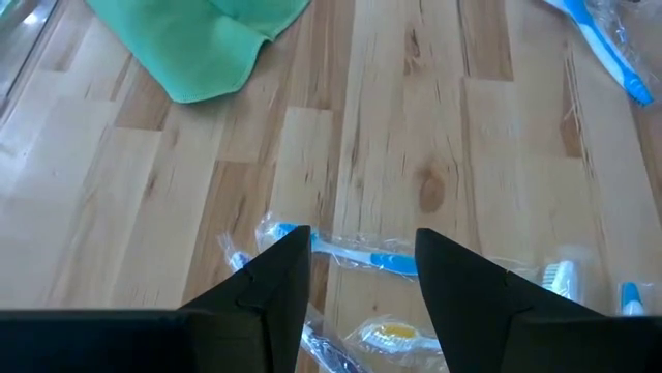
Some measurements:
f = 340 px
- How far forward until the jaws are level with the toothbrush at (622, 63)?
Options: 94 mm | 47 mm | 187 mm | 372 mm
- 187 mm
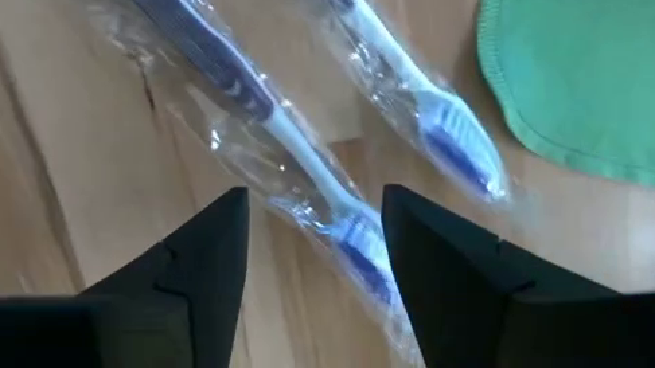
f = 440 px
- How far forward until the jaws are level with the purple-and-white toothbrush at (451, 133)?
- 9 mm
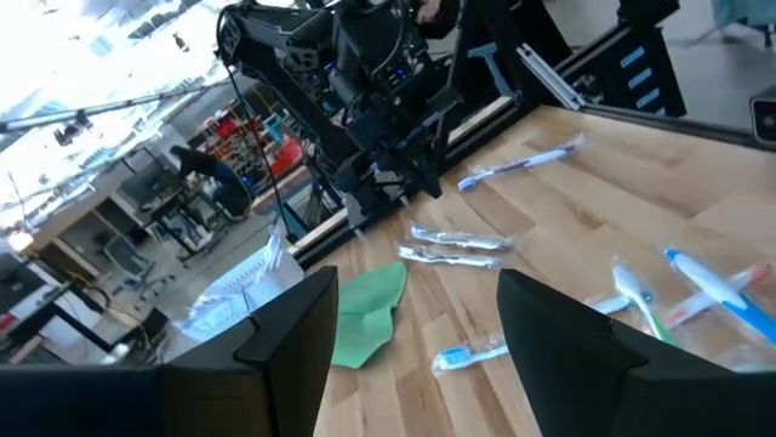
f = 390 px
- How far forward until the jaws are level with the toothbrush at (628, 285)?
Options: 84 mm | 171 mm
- 171 mm
